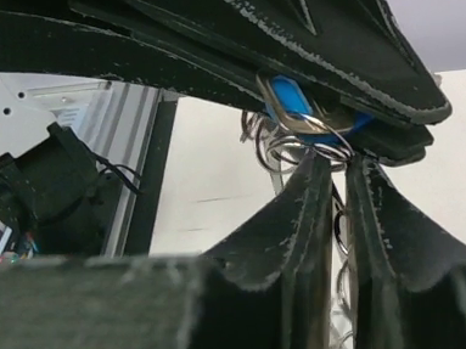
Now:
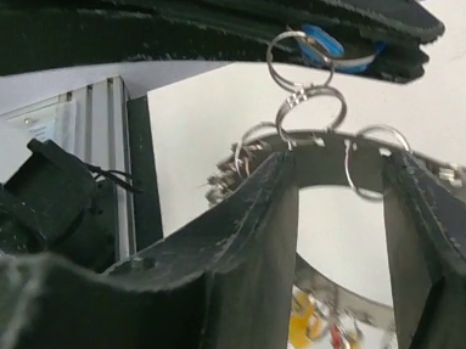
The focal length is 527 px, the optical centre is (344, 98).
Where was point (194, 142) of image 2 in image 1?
[203, 158]
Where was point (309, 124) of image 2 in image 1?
hidden
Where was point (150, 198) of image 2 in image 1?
[150, 201]
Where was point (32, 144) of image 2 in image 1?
[52, 126]
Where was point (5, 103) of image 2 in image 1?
[50, 78]
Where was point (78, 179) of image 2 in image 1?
[83, 170]
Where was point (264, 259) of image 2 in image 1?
on the gripper
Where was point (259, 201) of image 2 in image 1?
on the gripper
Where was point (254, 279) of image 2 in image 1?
on the gripper
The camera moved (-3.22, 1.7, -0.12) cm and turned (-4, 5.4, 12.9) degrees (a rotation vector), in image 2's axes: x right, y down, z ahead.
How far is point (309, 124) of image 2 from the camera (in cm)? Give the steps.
Same point in image 1: hidden, so can't triangulate
Estimated depth ≈ 63.6 cm
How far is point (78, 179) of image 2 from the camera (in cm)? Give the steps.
Same point in image 1: (83, 170)
Lens distortion: small
With the camera's turn undone = (83, 170) rotated by (4, -5.4, -12.9) degrees = (42, 200)
Shift in x = 42 - 78 = -36 px
Pixels from centre = 42 - 344 = -302 px
Depth = (focal length · move right - pixels from centre · move ahead) / shift = (527 · (-3.22) - (-302) · (-0.12)) / (-36) = (-1696.94 - 36.24) / (-36) = -1733.18 / (-36) = 48.1 cm
